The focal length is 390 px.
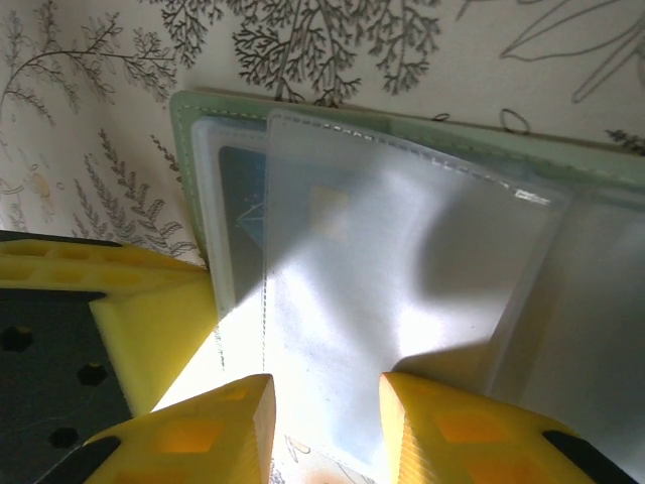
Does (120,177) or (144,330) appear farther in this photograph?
(120,177)

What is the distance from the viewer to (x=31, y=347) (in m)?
0.085

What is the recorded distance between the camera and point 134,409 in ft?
0.323

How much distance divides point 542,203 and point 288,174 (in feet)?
0.153

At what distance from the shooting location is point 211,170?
0.090m

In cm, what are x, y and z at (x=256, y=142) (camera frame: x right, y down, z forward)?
(-1.4, -2.0, 8.1)

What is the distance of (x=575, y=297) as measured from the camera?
0.216ft

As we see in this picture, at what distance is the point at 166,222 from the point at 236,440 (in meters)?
0.089

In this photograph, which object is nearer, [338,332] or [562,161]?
[562,161]

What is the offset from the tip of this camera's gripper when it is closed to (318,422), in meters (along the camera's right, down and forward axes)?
(-0.003, 0.016, 0.019)

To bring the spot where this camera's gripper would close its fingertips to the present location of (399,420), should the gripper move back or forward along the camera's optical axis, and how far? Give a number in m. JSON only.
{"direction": "back", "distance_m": 0.018}

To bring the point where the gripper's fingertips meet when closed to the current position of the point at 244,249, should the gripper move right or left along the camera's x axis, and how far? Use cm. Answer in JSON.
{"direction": "left", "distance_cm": 2.1}

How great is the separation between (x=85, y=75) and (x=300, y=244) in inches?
3.80

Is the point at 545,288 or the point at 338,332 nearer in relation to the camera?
the point at 545,288

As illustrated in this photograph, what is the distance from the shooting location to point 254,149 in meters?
0.083

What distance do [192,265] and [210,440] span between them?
6.9 cm

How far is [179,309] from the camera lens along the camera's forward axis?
0.107 metres

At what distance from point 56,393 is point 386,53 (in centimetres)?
10.2

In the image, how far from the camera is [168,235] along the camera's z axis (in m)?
0.135

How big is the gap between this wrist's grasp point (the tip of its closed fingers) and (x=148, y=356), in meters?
0.046

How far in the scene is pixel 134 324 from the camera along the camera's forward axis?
9.4 cm

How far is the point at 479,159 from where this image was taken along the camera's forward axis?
6.5 centimetres

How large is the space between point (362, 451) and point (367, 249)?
6.3 centimetres

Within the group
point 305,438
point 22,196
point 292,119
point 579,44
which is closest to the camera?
point 579,44

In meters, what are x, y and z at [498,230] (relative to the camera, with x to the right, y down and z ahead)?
(0.029, -0.002, 0.066)

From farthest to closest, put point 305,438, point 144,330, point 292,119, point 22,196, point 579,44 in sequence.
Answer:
point 22,196 > point 305,438 > point 144,330 > point 292,119 > point 579,44

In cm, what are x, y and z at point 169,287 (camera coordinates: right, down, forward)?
(-4.1, 1.2, 10.4)
